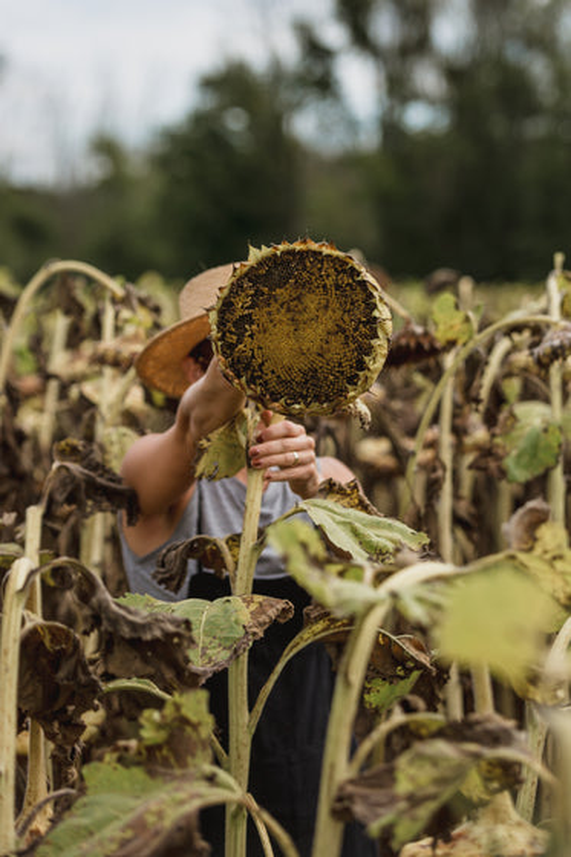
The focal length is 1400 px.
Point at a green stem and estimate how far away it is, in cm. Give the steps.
Location: (35, 729)
Edge pixels: (35, 505), (35, 830)
Apparent span = 830 - 505 = 325 px
True span: about 53.3 cm
Depth = focal length * true span / apparent span = 1400 * 53.3 / 325 = 229.6 cm
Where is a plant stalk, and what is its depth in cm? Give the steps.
Location: (241, 669)
Edge pixels: (234, 856), (250, 467)
Apparent span = sqrt((250 - 234)^2 + (856 - 467)^2) = 389 px
True span: about 63.1 cm
Depth = focal length * true span / apparent span = 1400 * 63.1 / 389 = 227.1 cm
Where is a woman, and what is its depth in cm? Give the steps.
Location: (222, 518)
Edge pixels: (181, 293), (305, 853)
Apparent span = sqrt((305 - 181)^2 + (853 - 293)^2) = 574 px
True span: about 126.9 cm
Depth = focal length * true span / apparent span = 1400 * 126.9 / 574 = 309.5 cm
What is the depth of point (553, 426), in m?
3.29
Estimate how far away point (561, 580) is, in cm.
196.2
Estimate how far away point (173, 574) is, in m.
2.55
